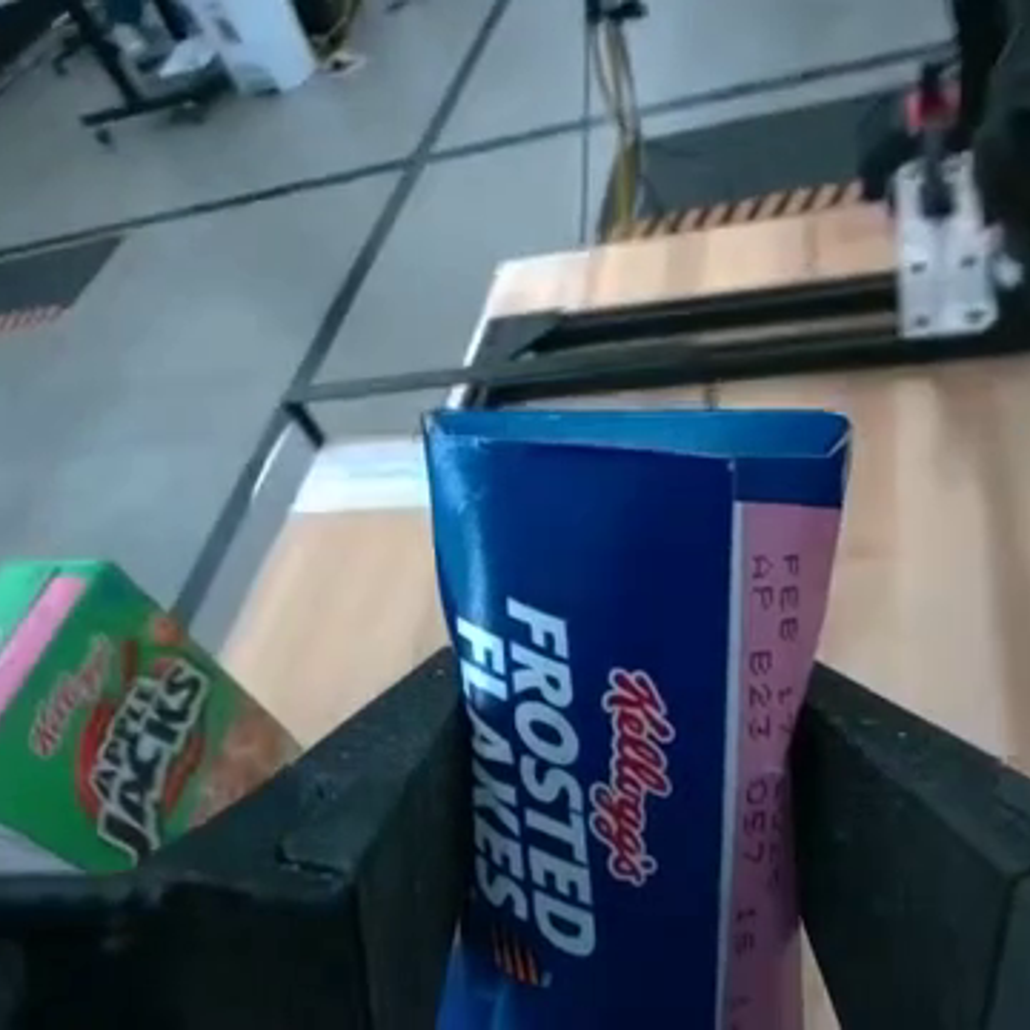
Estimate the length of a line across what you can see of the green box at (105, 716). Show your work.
Actual span ≈ 6.9 cm
Endpoints: (22, 833), (174, 622)
Span in pixels = √((174 − 22)² + (833 − 622)²) = 260 px
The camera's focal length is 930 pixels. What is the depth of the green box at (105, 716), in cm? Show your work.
Depth = focal length × actual span / span in pixels = 930 × 6.9 / 260 = 24.7 cm
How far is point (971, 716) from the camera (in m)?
0.420
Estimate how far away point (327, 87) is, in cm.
361.7
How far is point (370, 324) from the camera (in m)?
2.435
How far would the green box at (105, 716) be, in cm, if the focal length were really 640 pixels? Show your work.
Depth = focal length × actual span / span in pixels = 640 × 6.9 / 260 = 17.0 cm
